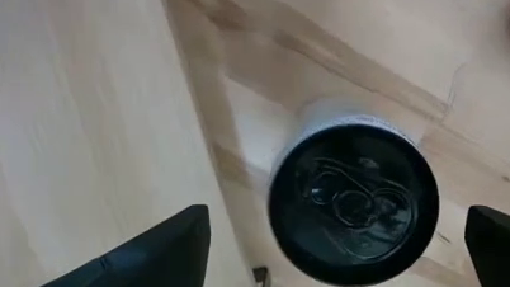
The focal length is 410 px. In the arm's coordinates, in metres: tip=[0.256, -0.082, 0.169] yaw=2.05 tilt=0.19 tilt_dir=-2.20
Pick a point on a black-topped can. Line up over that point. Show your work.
Black-topped can: at (353, 202)
Where the gripper would land: (349, 200)
Error right in the picture ≈ 0.001 m
Error up in the picture ≈ 0.000 m
Picture right, in the arm's axes = (cos(yaw), sin(yaw)) = (cos(2.05), sin(2.05)) = (-0.461, 0.887)
Picture up, in the arm's axes = (-sin(yaw), cos(yaw)) = (-0.887, -0.461)
Move = error right · picture right + error up · picture up = 0.001 · (-0.461, 0.887) + 0.000 · (-0.887, -0.461) = (0.000, 0.001) m
New position = tip + move = (0.256, -0.082) + (0.000, 0.001) = (0.256, -0.081) m
Distance to move = √(0.000² + 0.001²) = 0.001 m
Lined up already (within 0.02 m)? 0.001 < 0.02, so yes
